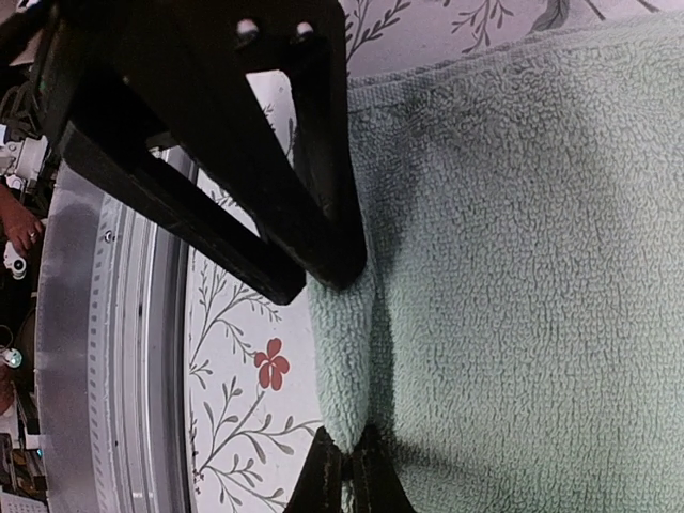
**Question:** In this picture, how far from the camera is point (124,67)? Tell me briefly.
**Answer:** 2.0 in, roughly.

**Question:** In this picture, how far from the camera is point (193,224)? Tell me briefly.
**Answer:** 3.1 in, roughly.

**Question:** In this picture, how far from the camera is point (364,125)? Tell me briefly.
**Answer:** 4.1 in, roughly.

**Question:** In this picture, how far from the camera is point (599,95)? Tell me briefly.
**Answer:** 2.7 in, roughly.

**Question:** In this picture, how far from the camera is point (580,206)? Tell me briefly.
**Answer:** 2.8 in, roughly.

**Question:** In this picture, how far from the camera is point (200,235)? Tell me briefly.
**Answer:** 3.2 in, roughly.

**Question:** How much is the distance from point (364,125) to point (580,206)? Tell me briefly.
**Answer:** I'd say 2.6 in.

